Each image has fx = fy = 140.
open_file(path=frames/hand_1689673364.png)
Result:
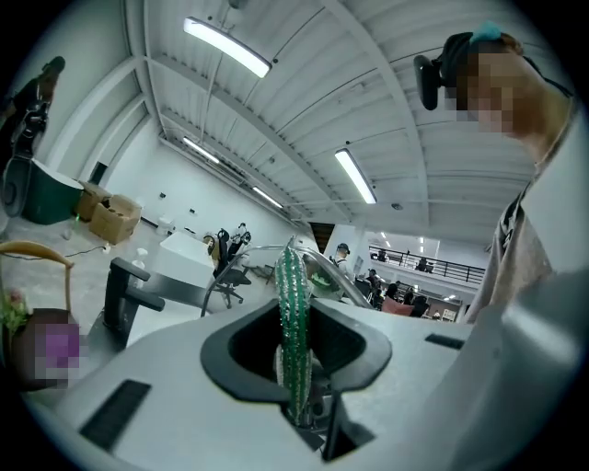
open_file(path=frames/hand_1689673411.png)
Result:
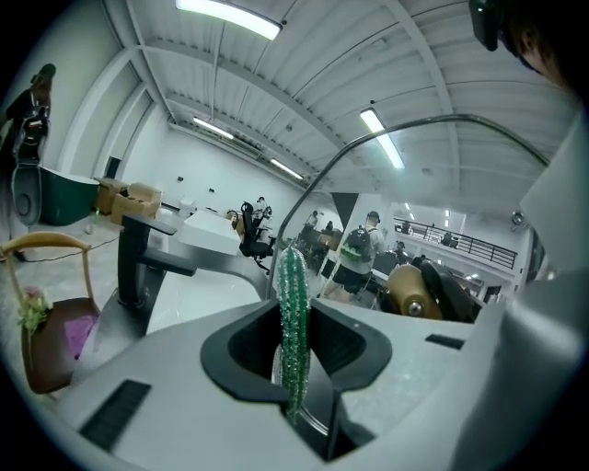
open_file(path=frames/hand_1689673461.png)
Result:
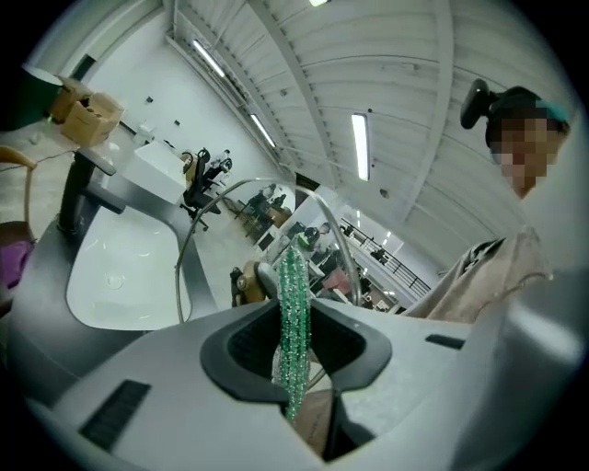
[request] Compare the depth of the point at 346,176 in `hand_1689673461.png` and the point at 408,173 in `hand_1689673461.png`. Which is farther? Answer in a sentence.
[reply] Depth comparison of the point at 346,176 in `hand_1689673461.png` and the point at 408,173 in `hand_1689673461.png`: the farther is the point at 346,176 in `hand_1689673461.png`.
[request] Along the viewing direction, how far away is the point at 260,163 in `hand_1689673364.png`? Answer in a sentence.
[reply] From where the picture was taken, the point at 260,163 in `hand_1689673364.png` is about 3.38 metres away.
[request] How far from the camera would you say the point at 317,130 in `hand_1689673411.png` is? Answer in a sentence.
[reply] The point at 317,130 in `hand_1689673411.png` is at a depth of 2.12 metres.
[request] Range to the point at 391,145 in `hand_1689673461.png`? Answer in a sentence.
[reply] The point at 391,145 in `hand_1689673461.png` is at a depth of 1.60 metres.
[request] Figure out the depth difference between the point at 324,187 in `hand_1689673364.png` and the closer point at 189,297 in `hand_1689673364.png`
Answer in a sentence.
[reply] Seen from the camera, the point at 324,187 in `hand_1689673364.png` lies further off than the point at 189,297 in `hand_1689673364.png` by about 2.50 metres.
